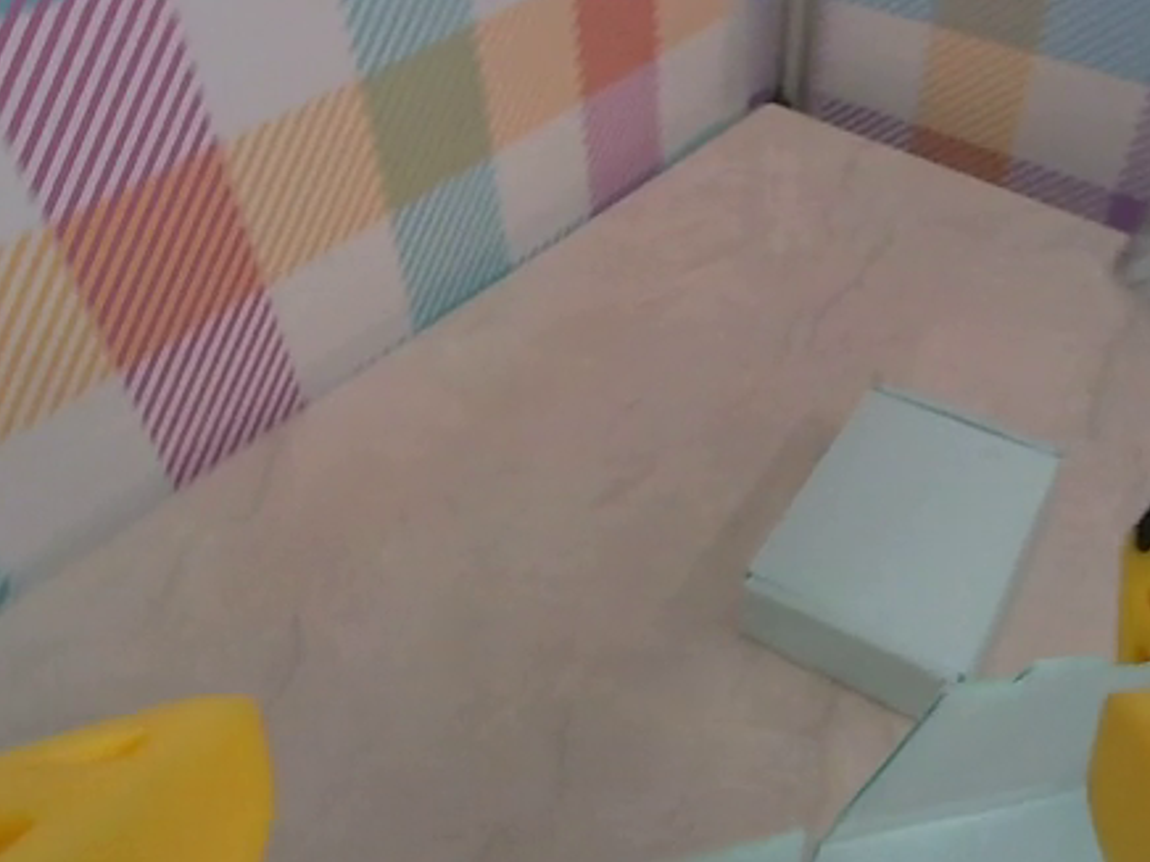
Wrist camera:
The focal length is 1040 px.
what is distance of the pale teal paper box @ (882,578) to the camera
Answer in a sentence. It's about 46.2 centimeters away.
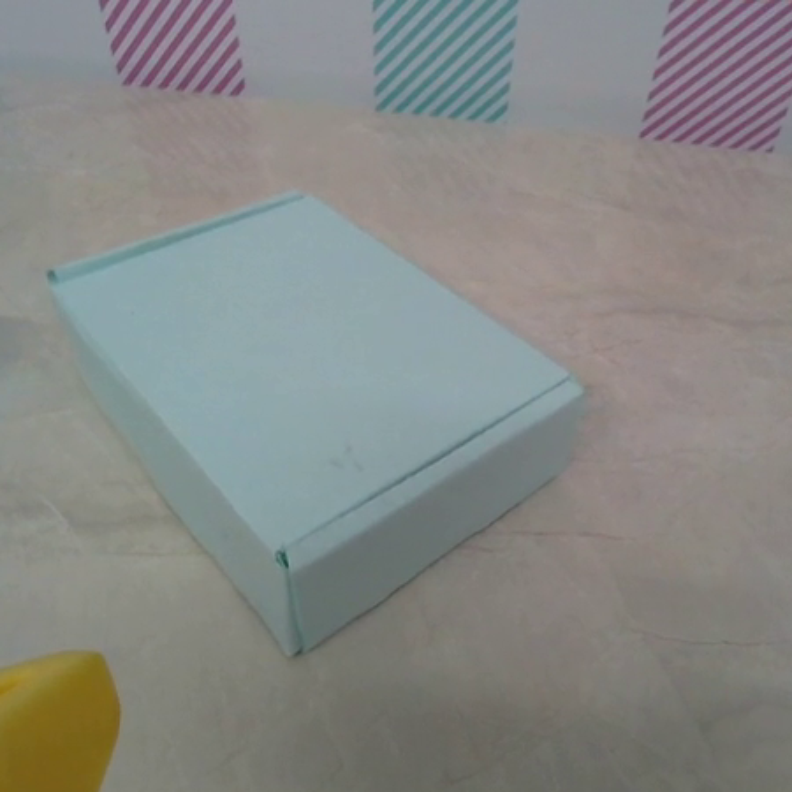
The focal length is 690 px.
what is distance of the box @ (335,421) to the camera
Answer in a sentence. It's about 18.8 centimeters away.
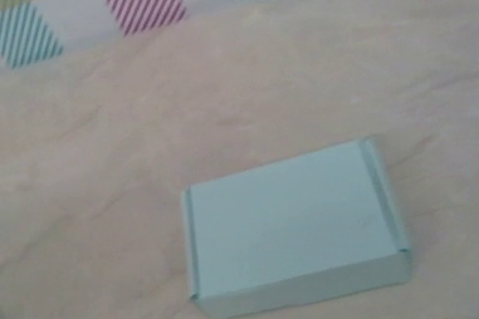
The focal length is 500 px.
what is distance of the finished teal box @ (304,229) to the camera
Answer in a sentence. It's about 35.6 centimeters away.
